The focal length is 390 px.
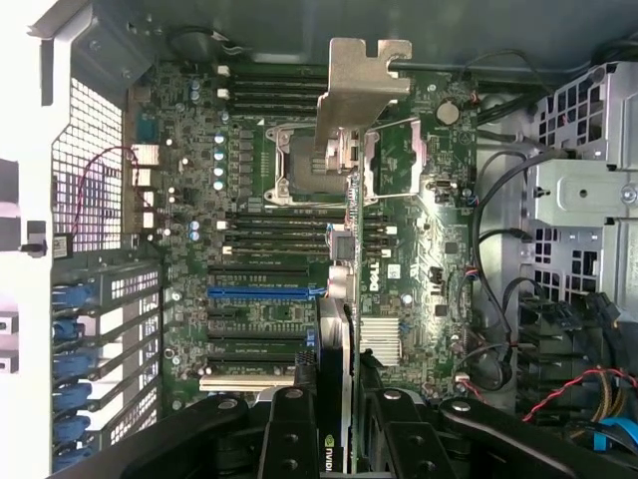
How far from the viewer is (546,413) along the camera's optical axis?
11.47 inches

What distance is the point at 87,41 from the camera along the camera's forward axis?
0.744 feet

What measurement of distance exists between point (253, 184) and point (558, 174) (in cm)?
24.3

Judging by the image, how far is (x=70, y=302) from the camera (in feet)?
0.763

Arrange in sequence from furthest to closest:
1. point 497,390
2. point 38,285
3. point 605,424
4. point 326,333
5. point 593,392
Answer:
point 497,390
point 593,392
point 605,424
point 38,285
point 326,333

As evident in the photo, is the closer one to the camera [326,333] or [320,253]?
[326,333]

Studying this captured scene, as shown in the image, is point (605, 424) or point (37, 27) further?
point (605, 424)

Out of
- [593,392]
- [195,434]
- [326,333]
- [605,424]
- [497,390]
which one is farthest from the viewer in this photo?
[497,390]

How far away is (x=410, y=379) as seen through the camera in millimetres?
363

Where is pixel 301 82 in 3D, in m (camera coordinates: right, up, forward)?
(-0.015, 0.145, 0.352)

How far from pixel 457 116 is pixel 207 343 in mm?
306

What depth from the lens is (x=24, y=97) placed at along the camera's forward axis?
217mm

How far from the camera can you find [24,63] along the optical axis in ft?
0.710

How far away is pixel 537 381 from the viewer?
296mm

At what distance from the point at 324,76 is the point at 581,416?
1.129 feet

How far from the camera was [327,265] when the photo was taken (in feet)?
1.172

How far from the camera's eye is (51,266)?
0.673 feet

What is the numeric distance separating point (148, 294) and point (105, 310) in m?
0.071

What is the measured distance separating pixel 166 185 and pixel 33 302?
16.9 centimetres

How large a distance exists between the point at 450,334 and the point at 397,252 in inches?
3.59

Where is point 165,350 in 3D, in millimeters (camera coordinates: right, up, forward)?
(-139, -97, 356)

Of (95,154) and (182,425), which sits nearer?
(182,425)

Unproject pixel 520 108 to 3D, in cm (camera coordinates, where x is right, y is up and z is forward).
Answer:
(19.6, 13.1, 37.5)
